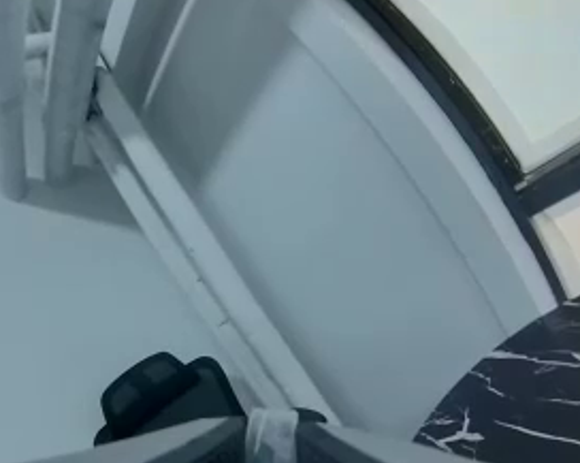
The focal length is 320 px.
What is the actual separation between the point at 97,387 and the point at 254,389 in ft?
1.831

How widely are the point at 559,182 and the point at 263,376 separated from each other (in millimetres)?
1025

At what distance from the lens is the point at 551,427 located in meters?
0.352

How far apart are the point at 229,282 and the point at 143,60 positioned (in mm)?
857

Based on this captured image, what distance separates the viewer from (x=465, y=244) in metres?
0.659

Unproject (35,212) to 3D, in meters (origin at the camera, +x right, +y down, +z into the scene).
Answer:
(-1.013, -0.092, 1.076)

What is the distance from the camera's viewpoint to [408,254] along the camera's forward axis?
0.760m

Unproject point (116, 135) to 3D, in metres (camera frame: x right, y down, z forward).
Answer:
(-0.553, -0.316, 0.939)

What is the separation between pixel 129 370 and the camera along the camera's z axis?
0.959 m

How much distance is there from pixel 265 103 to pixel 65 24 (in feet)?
1.956

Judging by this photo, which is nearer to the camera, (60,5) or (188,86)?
(60,5)

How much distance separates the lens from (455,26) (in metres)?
0.786

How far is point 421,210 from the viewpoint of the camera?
2.313 ft

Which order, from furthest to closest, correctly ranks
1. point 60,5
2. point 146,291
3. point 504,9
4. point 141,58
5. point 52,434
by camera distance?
point 146,291 → point 141,58 → point 52,434 → point 504,9 → point 60,5

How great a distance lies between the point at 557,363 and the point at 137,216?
1.185m

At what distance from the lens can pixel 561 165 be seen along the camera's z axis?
70.5 cm

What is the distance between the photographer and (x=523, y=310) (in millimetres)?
622

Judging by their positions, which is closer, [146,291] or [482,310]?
[482,310]

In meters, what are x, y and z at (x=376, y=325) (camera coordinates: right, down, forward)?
(0.250, 0.267, 0.886)

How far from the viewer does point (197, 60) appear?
93.0 cm

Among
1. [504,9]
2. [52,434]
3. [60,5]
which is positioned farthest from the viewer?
[52,434]

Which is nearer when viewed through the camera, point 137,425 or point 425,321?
point 425,321

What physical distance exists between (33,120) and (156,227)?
2.382 feet
